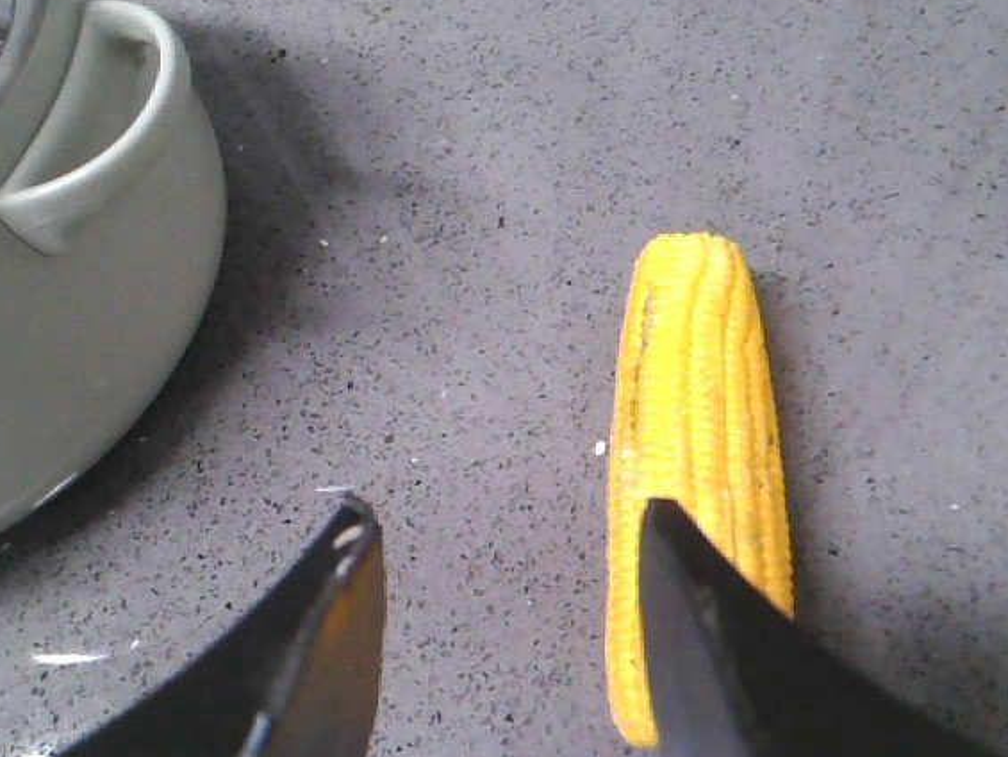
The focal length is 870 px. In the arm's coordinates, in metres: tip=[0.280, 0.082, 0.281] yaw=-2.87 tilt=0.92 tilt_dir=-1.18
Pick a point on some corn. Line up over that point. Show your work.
Corn: pixel (696, 441)
Going straight down, the gripper lands at: (607, 725)
Offset right in the picture ≈ 0.034 m
Offset up in the picture ≈ 0.064 m
Picture right, in the arm's axes = (cos(yaw), sin(yaw)) = (cos(-2.87), sin(-2.87)) = (-0.963, -0.268)
Picture up, in the arm's axes = (-sin(yaw), cos(yaw)) = (0.268, -0.963)
Move = offset right × picture right + offset up × picture up = 0.034 × (-0.963, -0.268) + 0.064 × (0.268, -0.963) = (-0.016, -0.071) m
Target = tip + move = (0.280, 0.082) + (-0.016, -0.071) = (0.264, 0.011) m
Length of the move = √((-0.016)² + (-0.071)²) = 0.073 m
Lined up to begin with (within 0.02 m)? 0.073 ≥ 0.02, so no
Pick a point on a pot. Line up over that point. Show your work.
Pot: pixel (77, 190)
Going straight down, the gripper lands at: (607, 725)
Offset right in the picture ≈ -0.114 m
Offset up in the picture ≈ 0.115 m
Picture right, in the arm's axes = (cos(yaw), sin(yaw)) = (cos(-2.87), sin(-2.87)) = (-0.963, -0.268)
Picture up, in the arm's axes = (-sin(yaw), cos(yaw)) = (0.268, -0.963)
Move = offset right × picture right + offset up × picture up = -0.114 × (-0.963, -0.268) + 0.115 × (0.268, -0.963) = (0.141, -0.080) m
Target = tip + move = (0.280, 0.082) + (0.141, -0.080) = (0.421, 0.002) m
Length of the move = √(0.141² + (-0.080)²) = 0.162 m
Lined up to begin with (within 0.02 m)? 0.162 ≥ 0.02, so no
